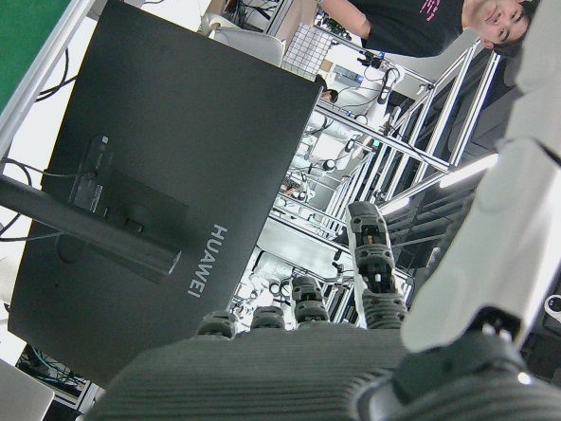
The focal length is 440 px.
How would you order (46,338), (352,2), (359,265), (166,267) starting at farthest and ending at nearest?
1. (352,2)
2. (46,338)
3. (166,267)
4. (359,265)

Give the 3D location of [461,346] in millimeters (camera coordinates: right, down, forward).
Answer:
(31, 23, 74)

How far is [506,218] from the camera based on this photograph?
7.7cm

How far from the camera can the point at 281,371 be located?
0.301 feet

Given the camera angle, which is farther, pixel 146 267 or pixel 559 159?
pixel 146 267

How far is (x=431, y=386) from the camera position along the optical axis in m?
0.076

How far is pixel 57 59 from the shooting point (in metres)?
0.247

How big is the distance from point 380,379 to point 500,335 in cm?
2.5

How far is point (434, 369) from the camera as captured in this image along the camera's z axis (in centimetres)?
7.7

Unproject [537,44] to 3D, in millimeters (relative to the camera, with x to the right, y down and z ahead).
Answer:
(55, -36, 94)

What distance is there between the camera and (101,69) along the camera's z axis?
23.15 inches

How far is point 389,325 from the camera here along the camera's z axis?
0.175 meters

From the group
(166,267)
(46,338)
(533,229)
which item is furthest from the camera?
(46,338)

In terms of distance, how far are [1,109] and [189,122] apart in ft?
1.174

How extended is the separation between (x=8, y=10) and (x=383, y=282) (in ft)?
0.670

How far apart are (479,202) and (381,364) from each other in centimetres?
4.0

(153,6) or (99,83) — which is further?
(153,6)

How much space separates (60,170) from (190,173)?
0.638ft

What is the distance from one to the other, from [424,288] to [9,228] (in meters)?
0.780

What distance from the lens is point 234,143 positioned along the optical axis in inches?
22.21

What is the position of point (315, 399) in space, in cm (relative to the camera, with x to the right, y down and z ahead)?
(0.7, 3.6, 8.4)

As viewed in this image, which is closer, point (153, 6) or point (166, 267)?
point (166, 267)

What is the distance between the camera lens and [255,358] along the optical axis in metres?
0.096
